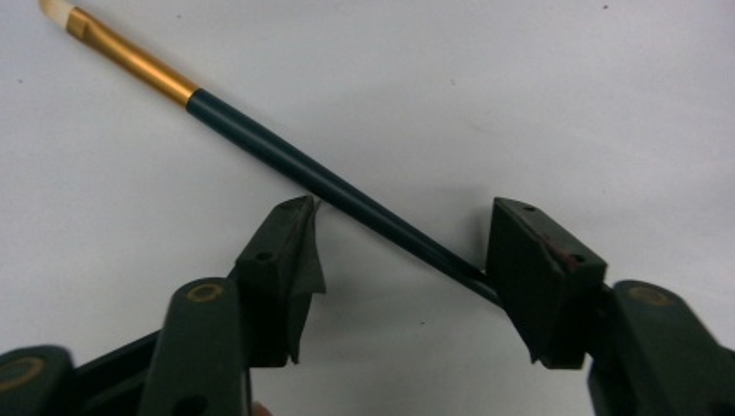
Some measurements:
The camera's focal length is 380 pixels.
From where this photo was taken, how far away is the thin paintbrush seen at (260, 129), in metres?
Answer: 0.099m
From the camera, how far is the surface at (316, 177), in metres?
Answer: 0.100m
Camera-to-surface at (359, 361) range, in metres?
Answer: 0.108m
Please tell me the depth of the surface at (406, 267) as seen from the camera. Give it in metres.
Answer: 0.106m
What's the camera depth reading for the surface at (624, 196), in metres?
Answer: 0.106m
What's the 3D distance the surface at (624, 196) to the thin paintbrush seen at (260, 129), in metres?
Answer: 0.103m
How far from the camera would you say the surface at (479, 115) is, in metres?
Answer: 0.103m
